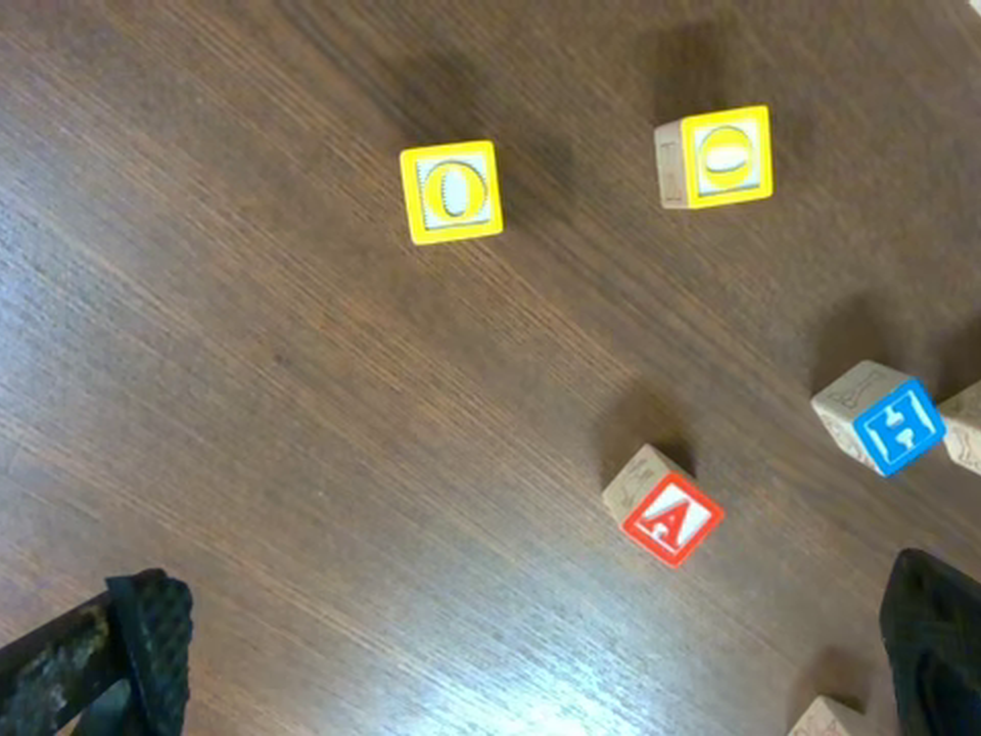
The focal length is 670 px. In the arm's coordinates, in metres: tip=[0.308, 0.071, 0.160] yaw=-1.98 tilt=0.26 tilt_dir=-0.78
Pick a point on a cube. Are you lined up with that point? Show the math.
Cube: pixel (667, 510)
Where the gripper would land: (471, 363)
Gap right in the picture: about 0.073 m
Gap up in the picture: about -0.052 m
Picture right, in the arm's axes = (cos(yaw), sin(yaw)) = (cos(-1.98), sin(-1.98)) = (-0.398, -0.917)
Picture up, in the arm's axes = (-sin(yaw), cos(yaw)) = (0.917, -0.398)
Move = gap right * picture right + gap up * picture up = 0.073 * (-0.398, -0.917) + (-0.052) * (0.917, -0.398) = (-0.077, -0.046) m
Target = tip + move = (0.308, 0.071) + (-0.077, -0.046) = (0.231, 0.025) m
Length of the move = sqrt((-0.077)^2 + (-0.046)^2) = 0.090 m
Lined up (within 0.02 m)? 0.090 >= 0.02, so no
